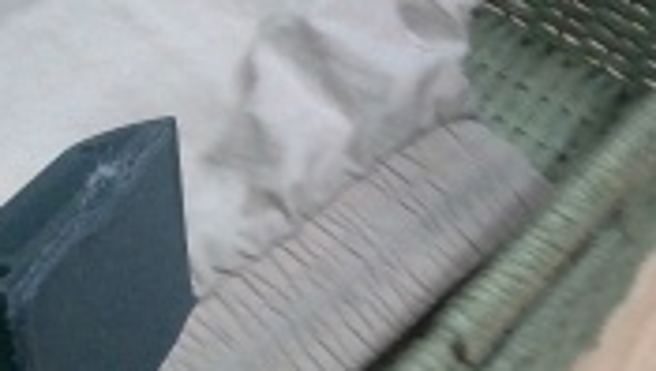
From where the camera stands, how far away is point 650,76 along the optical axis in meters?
0.356

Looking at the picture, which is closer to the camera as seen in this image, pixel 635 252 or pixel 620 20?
pixel 635 252

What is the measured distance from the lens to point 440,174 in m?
0.279

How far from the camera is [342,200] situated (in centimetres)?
27.0

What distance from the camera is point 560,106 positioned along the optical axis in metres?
0.363

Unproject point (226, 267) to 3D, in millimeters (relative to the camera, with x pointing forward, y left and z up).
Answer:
(252, 30, -25)

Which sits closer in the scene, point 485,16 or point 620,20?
point 620,20

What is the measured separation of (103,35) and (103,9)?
1.3 centimetres

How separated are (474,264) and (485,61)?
0.145 m

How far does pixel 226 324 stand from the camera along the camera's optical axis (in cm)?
23.9

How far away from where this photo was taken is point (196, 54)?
0.335 m

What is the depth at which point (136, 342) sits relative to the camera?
90 millimetres

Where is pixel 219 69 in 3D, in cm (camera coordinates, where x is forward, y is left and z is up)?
(33.1, 4.2, 4.7)

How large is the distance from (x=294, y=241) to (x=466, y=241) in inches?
2.22

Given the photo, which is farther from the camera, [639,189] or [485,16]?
[485,16]

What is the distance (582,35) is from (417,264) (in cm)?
17.1

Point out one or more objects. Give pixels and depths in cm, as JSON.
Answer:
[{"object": "cloth", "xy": [241, 73], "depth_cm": 32.6}]

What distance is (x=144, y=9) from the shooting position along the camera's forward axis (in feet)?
1.129
